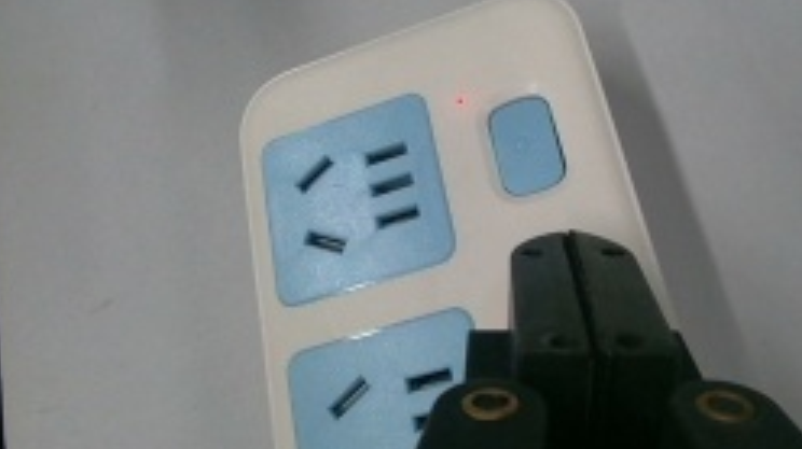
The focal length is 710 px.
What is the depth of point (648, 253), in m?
0.097
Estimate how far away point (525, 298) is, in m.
0.083
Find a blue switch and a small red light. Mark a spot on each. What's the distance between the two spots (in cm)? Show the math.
Blue switch: pixel (525, 143), depth ≈ 12.3 cm
Small red light: pixel (460, 101), depth ≈ 12.9 cm
Difference across the image ≈ 1.4 cm
Depth difference = 12.9 − 12.3 = 0.6 cm
Total distance = √(difference across the image² + depth difference²) = √(1.4² + 0.6²) = 1.5 cm
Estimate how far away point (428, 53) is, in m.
0.134
